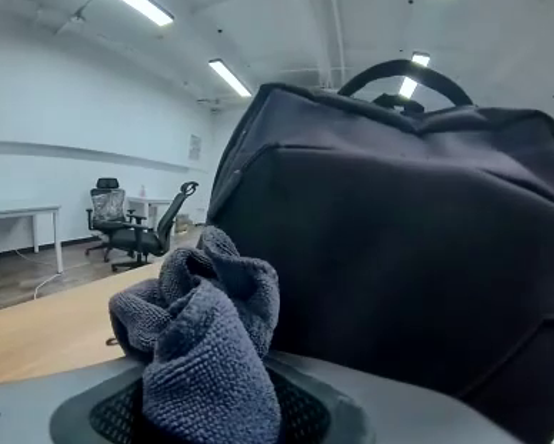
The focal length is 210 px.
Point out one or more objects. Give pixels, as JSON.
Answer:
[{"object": "cloth", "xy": [204, 353]}]

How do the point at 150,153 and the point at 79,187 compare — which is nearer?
the point at 79,187

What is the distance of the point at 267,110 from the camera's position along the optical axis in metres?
0.176

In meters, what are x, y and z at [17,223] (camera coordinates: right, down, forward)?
(-3.193, -0.082, 1.481)

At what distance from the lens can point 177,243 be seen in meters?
3.534

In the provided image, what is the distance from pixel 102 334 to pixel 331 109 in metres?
0.457

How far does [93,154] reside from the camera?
2.440m

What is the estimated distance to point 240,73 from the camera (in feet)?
12.635

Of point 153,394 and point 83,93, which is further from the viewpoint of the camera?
point 83,93

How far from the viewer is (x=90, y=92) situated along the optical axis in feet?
7.045

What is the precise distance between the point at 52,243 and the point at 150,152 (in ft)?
7.753

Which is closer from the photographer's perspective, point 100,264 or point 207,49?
point 100,264

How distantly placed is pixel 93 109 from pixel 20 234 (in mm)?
2112

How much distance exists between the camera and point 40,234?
1807 mm

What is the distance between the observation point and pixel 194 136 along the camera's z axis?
4.572 metres

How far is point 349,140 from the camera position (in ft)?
0.533

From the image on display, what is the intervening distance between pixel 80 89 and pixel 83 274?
8.650 ft

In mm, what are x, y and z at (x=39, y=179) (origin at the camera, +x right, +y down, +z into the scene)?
(-2979, -675, 1707)
